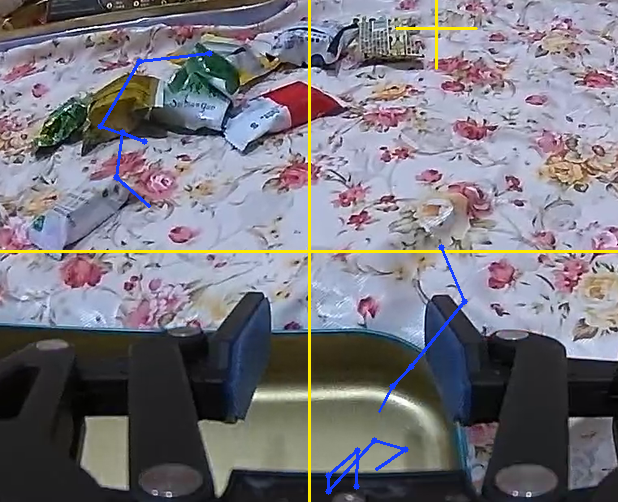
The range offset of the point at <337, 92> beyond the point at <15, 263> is four inches.
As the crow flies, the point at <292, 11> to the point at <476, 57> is six inches.
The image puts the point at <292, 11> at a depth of nineteen inches.
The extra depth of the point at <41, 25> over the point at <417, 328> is nine inches.
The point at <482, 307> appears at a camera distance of ten inches.
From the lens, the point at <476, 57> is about sixteen inches away.
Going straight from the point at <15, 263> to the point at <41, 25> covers eleven inches.
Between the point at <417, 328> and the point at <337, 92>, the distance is eight inches.
